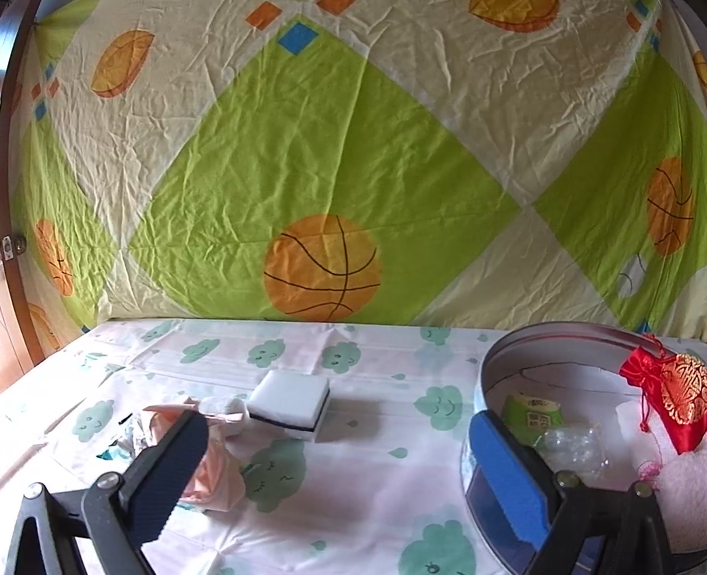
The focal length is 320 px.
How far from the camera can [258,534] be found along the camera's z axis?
0.451ft

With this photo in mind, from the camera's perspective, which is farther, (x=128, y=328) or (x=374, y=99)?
(x=128, y=328)

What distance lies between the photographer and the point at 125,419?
22.5 centimetres

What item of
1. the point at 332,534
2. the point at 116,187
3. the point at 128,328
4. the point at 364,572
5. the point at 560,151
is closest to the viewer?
the point at 364,572

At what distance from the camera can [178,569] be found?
0.335ft

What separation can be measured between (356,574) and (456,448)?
123 millimetres

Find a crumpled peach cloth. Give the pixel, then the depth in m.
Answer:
[214,471], 0.141 m

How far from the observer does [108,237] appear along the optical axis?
1.264 feet

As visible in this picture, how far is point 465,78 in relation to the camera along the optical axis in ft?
0.914

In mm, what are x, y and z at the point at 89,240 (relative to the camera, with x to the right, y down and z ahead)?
(-442, -97, 390)

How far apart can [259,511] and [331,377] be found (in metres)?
0.167

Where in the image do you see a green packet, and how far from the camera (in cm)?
(535, 409), 19.1 cm

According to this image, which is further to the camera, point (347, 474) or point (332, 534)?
point (347, 474)

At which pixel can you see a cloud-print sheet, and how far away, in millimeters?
(347, 538), 139 millimeters

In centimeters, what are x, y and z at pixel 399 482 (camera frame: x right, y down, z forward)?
(3.3, 12.9, 18.0)

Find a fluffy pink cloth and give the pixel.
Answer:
(692,491)

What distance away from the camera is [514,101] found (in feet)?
0.918

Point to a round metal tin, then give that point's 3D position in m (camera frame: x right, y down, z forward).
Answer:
(507, 347), at (0.133, 0.049, 0.245)

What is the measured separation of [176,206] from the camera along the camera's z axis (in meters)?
0.360

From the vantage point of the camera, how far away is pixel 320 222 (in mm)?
352

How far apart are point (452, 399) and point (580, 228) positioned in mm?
292

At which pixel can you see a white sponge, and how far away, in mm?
(291,401), 230 mm

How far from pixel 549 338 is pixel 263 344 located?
0.332m
